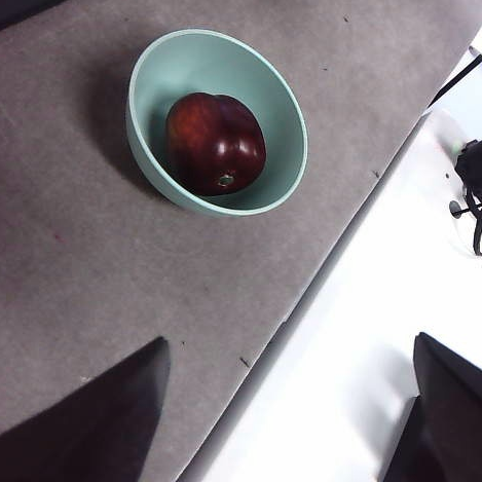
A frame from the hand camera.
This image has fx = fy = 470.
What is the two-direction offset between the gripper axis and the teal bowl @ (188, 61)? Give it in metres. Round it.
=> 0.07 metres to the left; 0.07 metres up.
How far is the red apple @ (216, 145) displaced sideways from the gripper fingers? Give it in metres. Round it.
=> 0.05 metres to the left.
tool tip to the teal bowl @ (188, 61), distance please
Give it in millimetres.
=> 242 millimetres.
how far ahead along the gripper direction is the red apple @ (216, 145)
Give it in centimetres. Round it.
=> 18 centimetres.
